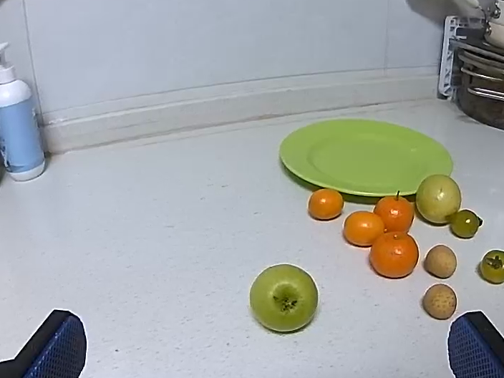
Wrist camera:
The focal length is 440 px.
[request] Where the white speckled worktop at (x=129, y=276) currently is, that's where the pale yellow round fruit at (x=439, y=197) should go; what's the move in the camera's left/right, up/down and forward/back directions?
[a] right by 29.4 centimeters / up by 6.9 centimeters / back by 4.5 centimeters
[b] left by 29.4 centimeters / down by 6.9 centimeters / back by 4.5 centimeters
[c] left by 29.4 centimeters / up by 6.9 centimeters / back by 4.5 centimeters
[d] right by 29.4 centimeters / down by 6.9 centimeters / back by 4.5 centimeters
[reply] [b] left by 29.4 centimeters / down by 6.9 centimeters / back by 4.5 centimeters
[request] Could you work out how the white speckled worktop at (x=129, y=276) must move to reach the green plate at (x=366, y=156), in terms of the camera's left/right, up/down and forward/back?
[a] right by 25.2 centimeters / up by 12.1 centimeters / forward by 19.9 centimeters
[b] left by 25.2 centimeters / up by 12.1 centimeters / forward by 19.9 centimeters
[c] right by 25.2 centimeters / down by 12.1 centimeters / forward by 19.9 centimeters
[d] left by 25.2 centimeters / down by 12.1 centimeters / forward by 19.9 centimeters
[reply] [a] right by 25.2 centimeters / up by 12.1 centimeters / forward by 19.9 centimeters
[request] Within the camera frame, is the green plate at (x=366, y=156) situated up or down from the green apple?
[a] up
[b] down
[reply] [a] up
